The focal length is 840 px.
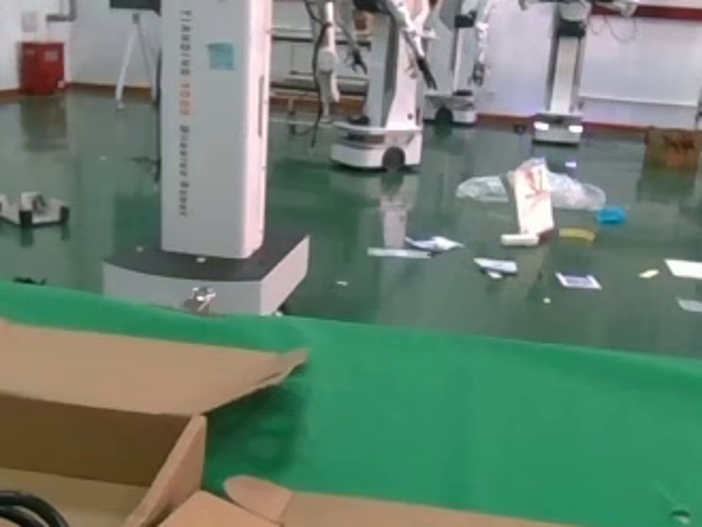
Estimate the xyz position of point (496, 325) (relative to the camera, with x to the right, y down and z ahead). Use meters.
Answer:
(0.534, 0.230, 3.087)

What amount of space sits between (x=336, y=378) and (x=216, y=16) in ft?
6.554

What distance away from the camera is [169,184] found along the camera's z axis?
2631mm

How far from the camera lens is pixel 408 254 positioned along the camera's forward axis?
12.674 feet

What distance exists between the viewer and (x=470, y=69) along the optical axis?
268.98 inches

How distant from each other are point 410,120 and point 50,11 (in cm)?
345.9

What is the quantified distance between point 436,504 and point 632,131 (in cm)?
682.5

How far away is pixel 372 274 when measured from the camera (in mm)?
3587

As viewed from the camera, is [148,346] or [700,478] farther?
[148,346]

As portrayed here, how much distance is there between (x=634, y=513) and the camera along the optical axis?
1.667 feet

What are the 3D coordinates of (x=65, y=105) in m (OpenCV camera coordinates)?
(-2.506, -1.379, 7.379)

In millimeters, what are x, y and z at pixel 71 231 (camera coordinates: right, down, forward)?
(-1348, -152, 4031)

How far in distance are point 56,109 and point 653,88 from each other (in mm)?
4964

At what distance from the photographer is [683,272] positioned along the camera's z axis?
391.1 cm

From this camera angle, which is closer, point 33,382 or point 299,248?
point 33,382

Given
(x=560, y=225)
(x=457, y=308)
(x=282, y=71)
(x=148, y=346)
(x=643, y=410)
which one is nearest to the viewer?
(x=643, y=410)

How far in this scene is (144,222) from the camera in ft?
13.916

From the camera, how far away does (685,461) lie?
1.891 feet

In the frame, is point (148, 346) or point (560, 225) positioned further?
point (560, 225)

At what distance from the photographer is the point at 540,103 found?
683.1cm

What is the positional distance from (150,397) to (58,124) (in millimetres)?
6642

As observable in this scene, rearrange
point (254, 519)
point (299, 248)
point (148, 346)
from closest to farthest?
point (254, 519) → point (148, 346) → point (299, 248)

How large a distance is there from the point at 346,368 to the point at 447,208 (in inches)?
163.39
